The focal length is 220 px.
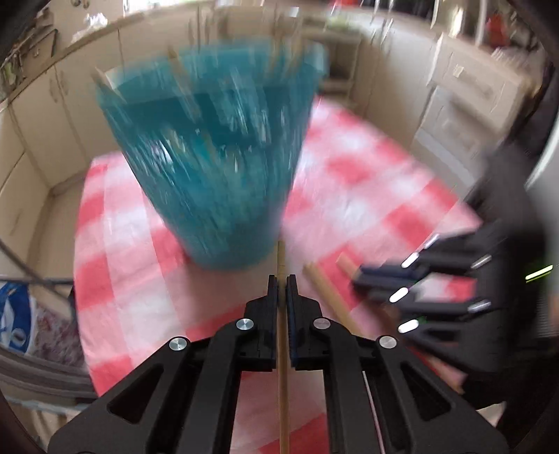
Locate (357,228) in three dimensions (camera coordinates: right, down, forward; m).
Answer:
(0.088, 0.001, 0.229)

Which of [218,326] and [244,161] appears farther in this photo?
[218,326]

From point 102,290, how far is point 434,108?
1139 millimetres

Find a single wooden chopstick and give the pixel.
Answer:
(281, 349)

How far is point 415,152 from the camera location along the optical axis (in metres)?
0.857

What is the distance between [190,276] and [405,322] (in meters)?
0.182

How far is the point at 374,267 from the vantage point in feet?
0.566

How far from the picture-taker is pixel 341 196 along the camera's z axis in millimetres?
258

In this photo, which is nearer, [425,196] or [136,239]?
[136,239]

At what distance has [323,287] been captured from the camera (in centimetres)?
18.1

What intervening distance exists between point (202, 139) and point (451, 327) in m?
0.182

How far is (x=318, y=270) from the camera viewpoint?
19.3 centimetres

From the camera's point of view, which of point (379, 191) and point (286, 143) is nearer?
point (286, 143)

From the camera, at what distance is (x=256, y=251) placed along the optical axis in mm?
172

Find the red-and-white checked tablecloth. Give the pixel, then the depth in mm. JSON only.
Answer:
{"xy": [367, 167], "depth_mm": 300}

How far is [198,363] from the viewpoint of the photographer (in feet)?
0.206

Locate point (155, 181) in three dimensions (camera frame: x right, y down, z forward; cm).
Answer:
(-6.1, -2.3, 9.2)

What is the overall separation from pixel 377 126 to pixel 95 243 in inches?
48.04

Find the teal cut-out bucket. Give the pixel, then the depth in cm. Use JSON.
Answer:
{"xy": [209, 158], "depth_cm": 8.4}

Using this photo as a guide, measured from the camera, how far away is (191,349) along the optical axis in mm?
66
